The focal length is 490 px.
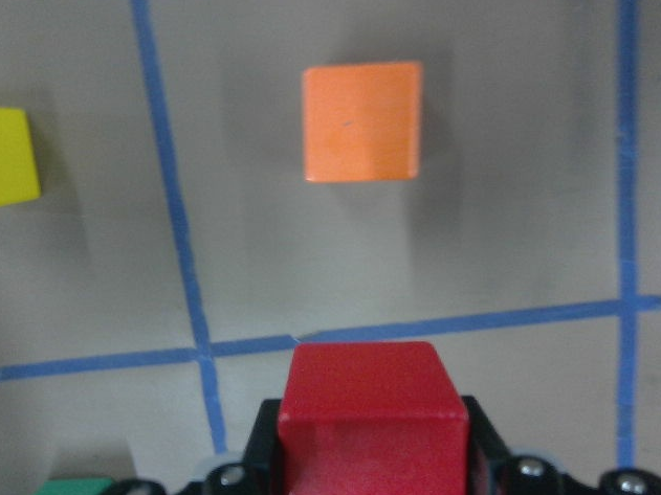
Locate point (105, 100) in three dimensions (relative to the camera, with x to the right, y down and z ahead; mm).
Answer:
(-123, -80, 265)

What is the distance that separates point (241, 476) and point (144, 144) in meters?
0.210

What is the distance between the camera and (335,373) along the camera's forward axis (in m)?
0.149

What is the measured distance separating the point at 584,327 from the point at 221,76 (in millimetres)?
242

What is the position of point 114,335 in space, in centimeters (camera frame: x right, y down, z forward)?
(-13.2, 5.4, 29.7)

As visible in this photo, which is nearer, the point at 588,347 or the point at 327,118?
the point at 327,118

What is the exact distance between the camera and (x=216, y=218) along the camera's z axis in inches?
10.85

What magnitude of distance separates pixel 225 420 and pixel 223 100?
7.55 inches

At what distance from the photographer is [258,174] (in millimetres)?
268

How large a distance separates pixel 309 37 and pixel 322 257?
0.117 meters

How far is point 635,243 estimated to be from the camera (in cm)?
26.1

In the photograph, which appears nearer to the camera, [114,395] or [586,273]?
[586,273]

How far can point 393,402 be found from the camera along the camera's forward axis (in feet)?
0.429

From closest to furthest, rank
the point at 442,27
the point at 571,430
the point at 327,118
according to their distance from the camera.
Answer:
the point at 327,118 < the point at 442,27 < the point at 571,430

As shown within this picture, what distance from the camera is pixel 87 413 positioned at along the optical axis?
0.311 metres

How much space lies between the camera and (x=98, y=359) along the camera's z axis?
302 mm

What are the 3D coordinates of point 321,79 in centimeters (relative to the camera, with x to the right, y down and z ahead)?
(-0.4, -7.2, 20.7)

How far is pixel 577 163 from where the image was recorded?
25.4 cm

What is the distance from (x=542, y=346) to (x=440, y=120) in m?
0.140

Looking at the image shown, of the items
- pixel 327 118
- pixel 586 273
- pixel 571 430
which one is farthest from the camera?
pixel 571 430

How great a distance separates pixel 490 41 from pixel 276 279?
6.68 inches

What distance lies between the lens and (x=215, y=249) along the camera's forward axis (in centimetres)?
28.0

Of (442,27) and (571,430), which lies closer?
(442,27)
